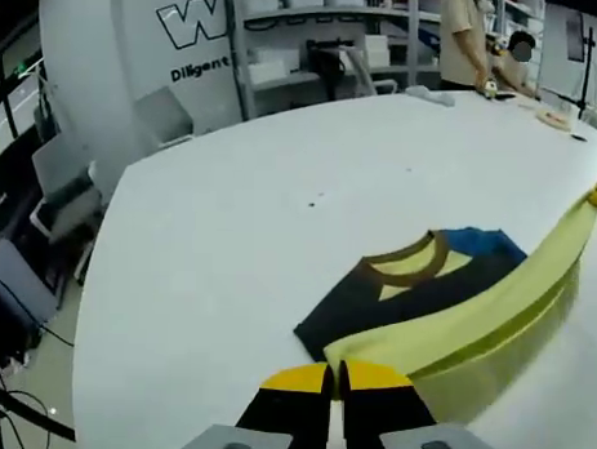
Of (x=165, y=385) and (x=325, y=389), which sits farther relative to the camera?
(x=165, y=385)

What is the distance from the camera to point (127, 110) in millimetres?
1768

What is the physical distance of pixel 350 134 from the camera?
70.9 cm

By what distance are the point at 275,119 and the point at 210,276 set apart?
685 mm

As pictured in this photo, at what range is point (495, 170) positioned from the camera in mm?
502

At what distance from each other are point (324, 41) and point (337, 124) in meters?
2.151

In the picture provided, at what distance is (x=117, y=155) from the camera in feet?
6.257

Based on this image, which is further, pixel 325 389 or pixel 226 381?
pixel 226 381

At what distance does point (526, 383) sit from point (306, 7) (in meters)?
2.272

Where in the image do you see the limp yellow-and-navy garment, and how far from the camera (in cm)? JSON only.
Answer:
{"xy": [435, 305], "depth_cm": 28.4}

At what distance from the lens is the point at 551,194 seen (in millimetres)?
415

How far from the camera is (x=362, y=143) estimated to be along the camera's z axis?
0.658m

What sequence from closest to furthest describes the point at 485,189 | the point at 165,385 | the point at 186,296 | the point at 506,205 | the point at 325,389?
the point at 325,389, the point at 165,385, the point at 186,296, the point at 506,205, the point at 485,189

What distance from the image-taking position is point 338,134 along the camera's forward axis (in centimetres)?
71.8

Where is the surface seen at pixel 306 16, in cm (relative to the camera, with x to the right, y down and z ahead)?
(-1.0, -201.4, 208.9)

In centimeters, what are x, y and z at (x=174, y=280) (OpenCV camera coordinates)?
(-19.5, 8.3, 38.9)

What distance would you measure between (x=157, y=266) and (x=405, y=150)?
586 millimetres

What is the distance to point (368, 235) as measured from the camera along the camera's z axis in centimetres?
40.1
